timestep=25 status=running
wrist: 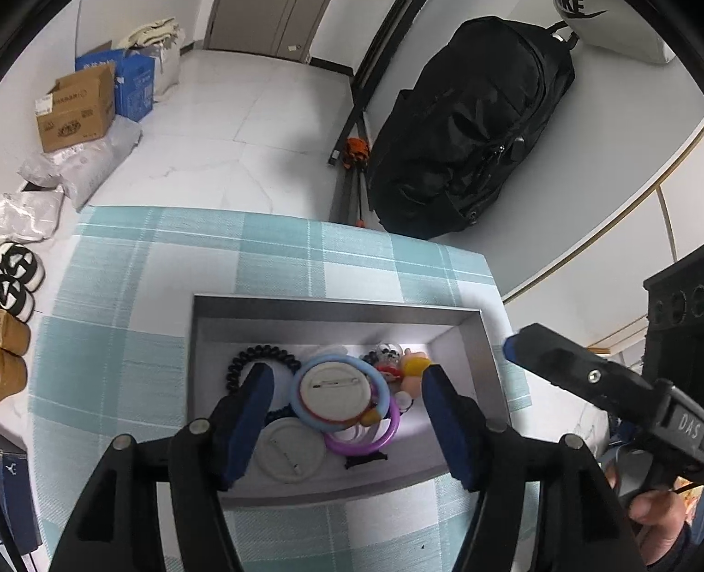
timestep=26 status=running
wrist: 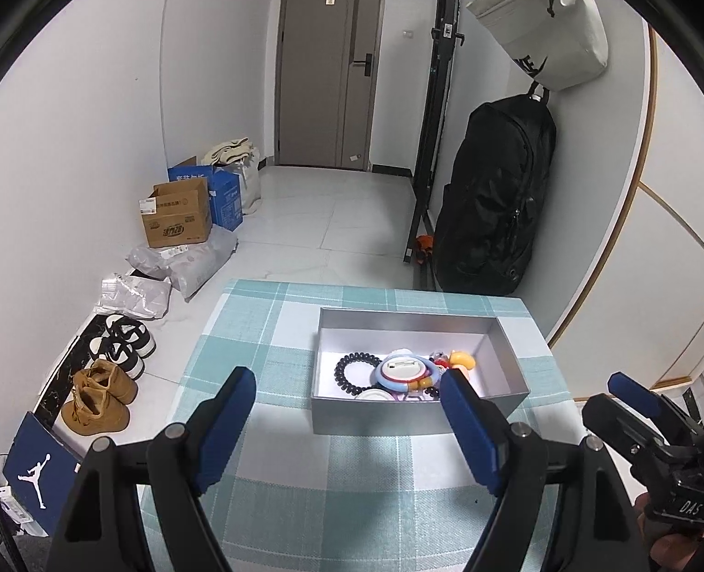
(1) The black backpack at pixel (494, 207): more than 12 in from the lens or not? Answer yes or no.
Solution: Yes
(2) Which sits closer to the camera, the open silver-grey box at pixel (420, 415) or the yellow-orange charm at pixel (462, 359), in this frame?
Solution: the open silver-grey box
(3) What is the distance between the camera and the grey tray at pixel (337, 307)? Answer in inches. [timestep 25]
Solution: Approximately 5.9 in.
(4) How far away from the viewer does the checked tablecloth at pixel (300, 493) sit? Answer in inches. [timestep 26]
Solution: 6.8 in or so.
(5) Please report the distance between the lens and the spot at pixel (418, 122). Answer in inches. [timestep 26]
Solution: The spot at pixel (418, 122) sits about 81.4 in away.
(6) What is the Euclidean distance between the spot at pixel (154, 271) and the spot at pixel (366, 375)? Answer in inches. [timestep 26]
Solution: Best guess: 39.7 in.
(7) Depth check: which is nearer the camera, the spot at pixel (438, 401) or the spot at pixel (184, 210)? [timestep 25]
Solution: The spot at pixel (438, 401) is closest.
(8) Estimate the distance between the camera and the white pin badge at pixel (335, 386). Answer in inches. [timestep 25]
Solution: Estimated at 6.1 in.
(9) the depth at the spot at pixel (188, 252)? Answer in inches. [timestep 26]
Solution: Close to 37.2 in.
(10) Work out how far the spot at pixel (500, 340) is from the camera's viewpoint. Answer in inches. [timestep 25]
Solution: Roughly 10.6 in from the viewpoint.
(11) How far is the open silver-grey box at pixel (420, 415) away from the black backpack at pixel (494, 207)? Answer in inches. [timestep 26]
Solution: About 15.5 in, straight-line.
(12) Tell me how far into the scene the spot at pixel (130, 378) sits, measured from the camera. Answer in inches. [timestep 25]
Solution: About 5.1 in.
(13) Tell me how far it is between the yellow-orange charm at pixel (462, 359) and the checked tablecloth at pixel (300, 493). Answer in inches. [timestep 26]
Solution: About 7.5 in, straight-line.
